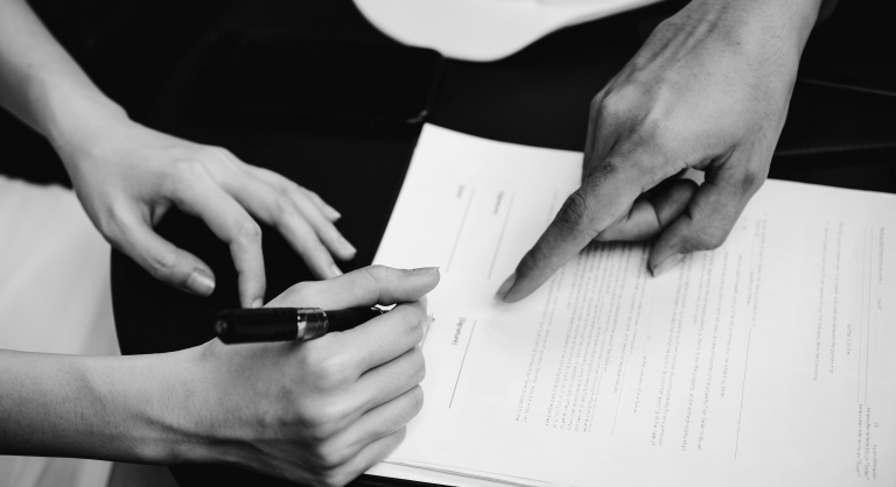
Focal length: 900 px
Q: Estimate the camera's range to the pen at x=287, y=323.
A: 44.0 cm
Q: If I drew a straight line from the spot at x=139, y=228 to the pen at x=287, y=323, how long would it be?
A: 22.3 cm
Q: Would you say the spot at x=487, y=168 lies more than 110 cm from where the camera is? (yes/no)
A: No
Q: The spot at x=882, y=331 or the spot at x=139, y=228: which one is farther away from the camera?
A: The spot at x=139, y=228
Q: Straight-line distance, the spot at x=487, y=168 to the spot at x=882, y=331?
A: 27.5 cm
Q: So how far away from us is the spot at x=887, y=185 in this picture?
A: 60.3 cm
